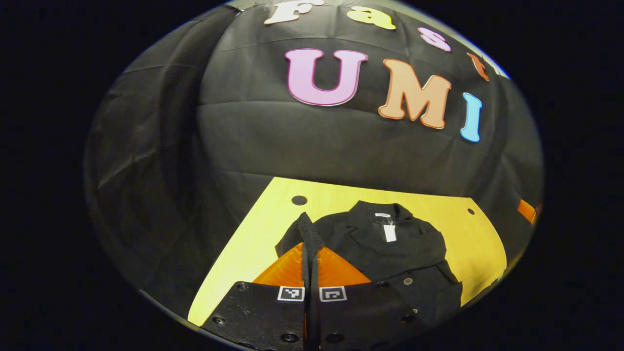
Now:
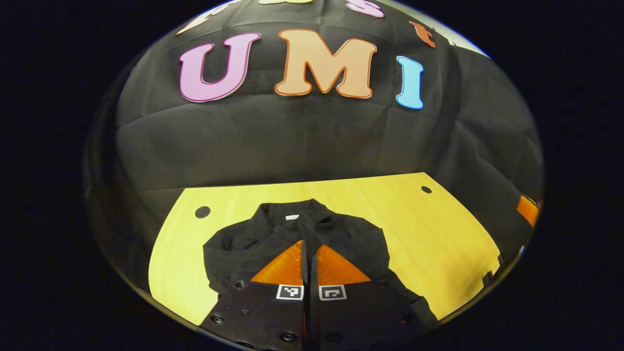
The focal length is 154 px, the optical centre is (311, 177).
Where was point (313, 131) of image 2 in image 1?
[400, 149]
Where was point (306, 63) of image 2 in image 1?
[403, 93]
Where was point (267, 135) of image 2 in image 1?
[365, 146]
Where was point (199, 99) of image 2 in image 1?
[309, 102]
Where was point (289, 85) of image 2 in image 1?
[389, 109]
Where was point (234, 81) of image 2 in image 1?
[345, 94]
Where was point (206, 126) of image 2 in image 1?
[312, 127]
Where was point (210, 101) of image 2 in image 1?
[319, 105]
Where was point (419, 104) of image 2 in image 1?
[476, 138]
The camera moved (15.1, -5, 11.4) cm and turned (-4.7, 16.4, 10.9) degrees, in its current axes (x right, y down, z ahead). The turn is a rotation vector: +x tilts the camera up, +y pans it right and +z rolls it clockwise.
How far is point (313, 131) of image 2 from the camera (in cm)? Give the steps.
Same point in image 1: (400, 149)
Lens distortion: too large to triangulate
Depth by eye ~ 48.6 cm
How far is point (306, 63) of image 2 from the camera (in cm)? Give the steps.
Same point in image 1: (403, 93)
Lens distortion: too large to triangulate
Depth by eye ~ 34.3 cm
